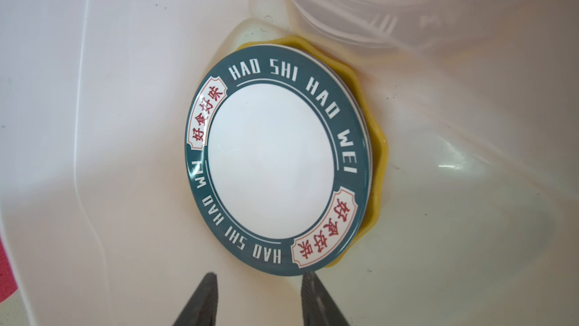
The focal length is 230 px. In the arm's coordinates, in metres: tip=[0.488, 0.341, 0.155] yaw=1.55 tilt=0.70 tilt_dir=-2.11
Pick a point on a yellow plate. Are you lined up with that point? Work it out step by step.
Yellow plate: pixel (377, 179)
Going straight down, the gripper lands at: (332, 210)
Gap right in the picture ≈ 0.028 m
Gap up in the picture ≈ 0.026 m
Picture right, in the arm's axes = (cos(yaw), sin(yaw)) = (cos(1.55), sin(1.55)) = (0.021, 1.000)
Picture up, in the arm's axes = (-sin(yaw), cos(yaw)) = (-1.000, 0.021)
Move = gap right · picture right + gap up · picture up = 0.028 · (0.021, 1.000) + 0.026 · (-1.000, 0.021) = (-0.025, 0.029) m
Goal = tip + move = (0.488, 0.341) + (-0.025, 0.029) = (0.463, 0.370) m
Distance to move = √((-0.025)² + 0.029²) = 0.038 m
Lined up (within 0.02 m)? 0.038 ≥ 0.02, so no
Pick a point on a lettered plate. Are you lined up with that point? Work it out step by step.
Lettered plate: pixel (273, 168)
Going straight down, the gripper lands at: (332, 210)
Gap right in the picture ≈ -0.056 m
Gap up in the picture ≈ 0.023 m
Picture right, in the arm's axes = (cos(yaw), sin(yaw)) = (cos(1.55), sin(1.55)) = (0.021, 1.000)
Picture up, in the arm's axes = (-sin(yaw), cos(yaw)) = (-1.000, 0.021)
Move = gap right · picture right + gap up · picture up = -0.056 · (0.021, 1.000) + 0.023 · (-1.000, 0.021) = (-0.024, -0.056) m
Goal = tip + move = (0.488, 0.341) + (-0.024, -0.056) = (0.464, 0.285) m
Distance to move = √((-0.024)² + (-0.056)²) = 0.061 m
Lined up (within 0.02 m)? 0.061 ≥ 0.02, so no
